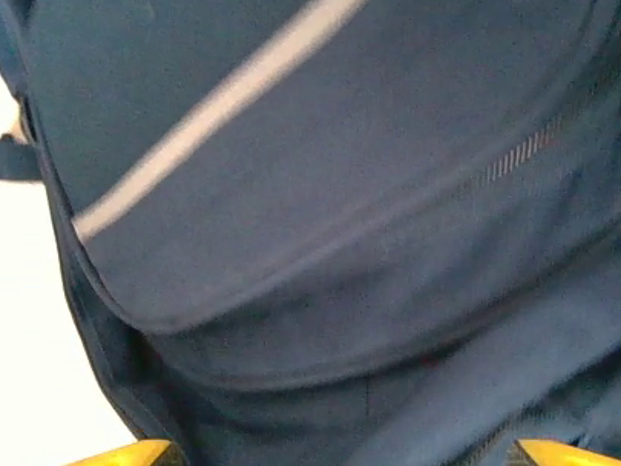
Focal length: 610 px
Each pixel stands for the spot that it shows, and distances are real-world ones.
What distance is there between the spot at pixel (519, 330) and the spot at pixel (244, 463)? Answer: 10.9 cm
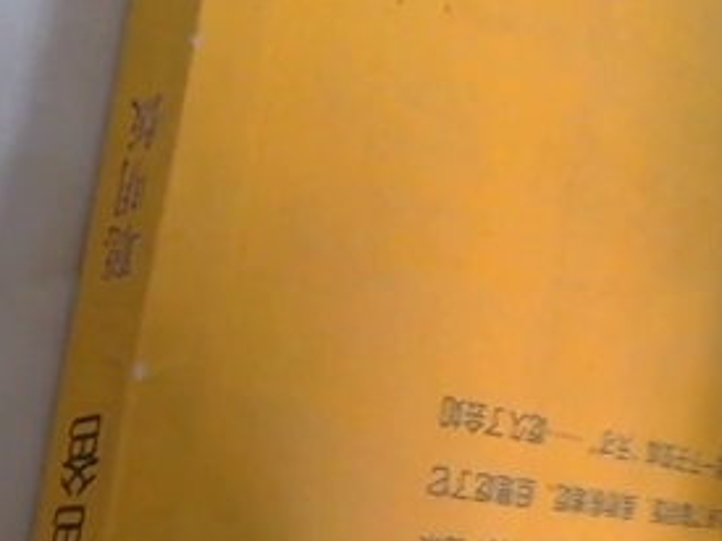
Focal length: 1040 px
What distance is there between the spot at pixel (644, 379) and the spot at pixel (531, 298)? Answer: 2.6 cm
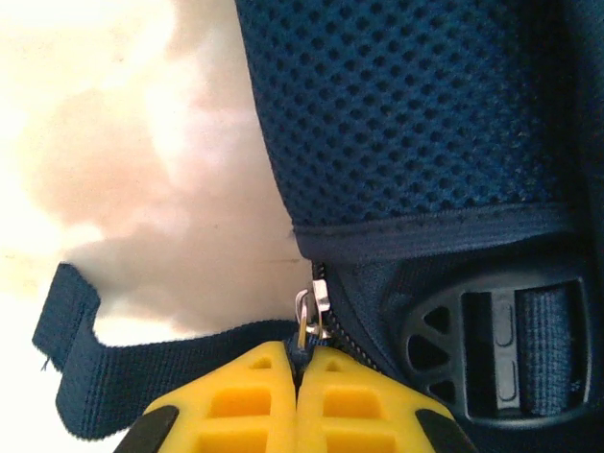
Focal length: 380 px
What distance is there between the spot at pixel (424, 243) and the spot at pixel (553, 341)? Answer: 2.8 cm
